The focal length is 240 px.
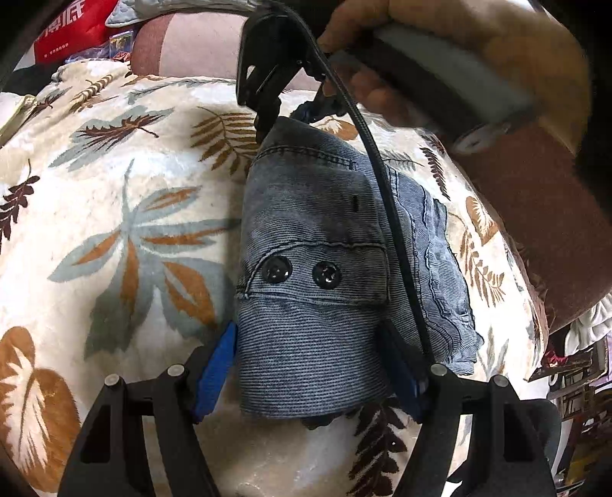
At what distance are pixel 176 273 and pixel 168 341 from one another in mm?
45

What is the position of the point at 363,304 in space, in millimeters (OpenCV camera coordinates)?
(30, 21, 118)

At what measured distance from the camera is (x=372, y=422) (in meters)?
0.131

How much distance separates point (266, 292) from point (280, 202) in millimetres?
55

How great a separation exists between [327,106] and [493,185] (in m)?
0.623

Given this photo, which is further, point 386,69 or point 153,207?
point 153,207

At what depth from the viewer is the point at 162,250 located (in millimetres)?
142

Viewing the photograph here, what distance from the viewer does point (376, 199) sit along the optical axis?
0.509 ft

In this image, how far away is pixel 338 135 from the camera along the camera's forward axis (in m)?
0.337

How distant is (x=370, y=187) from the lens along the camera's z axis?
0.156 metres

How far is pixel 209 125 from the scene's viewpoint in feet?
0.781

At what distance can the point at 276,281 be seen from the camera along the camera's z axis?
0.112 m

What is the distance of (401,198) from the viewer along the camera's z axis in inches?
7.33

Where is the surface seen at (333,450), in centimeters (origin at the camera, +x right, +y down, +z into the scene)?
(1.8, 11.8, 11.3)

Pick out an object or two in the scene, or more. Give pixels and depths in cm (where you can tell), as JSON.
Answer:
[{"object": "red bag", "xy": [72, 34]}, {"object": "leaf-patterned cream blanket", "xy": [114, 229], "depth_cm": 13.2}, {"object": "folded denim pants", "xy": [314, 275], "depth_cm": 11.6}]

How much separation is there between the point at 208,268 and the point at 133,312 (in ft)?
0.198

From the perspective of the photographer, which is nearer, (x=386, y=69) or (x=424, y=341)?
(x=386, y=69)

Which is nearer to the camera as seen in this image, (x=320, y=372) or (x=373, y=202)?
(x=320, y=372)
